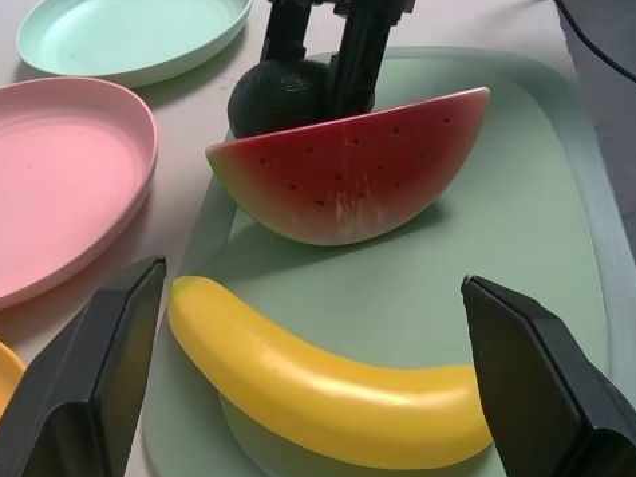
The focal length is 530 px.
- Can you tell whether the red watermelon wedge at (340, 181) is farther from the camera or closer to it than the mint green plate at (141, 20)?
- Closer.
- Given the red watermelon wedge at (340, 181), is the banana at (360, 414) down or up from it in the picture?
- Down.
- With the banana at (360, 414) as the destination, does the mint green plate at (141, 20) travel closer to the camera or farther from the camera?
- Closer.
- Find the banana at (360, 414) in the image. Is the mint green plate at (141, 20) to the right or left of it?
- Left.
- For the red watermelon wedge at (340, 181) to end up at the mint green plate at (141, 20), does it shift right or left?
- Left.
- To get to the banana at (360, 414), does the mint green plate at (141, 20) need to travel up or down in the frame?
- Down.
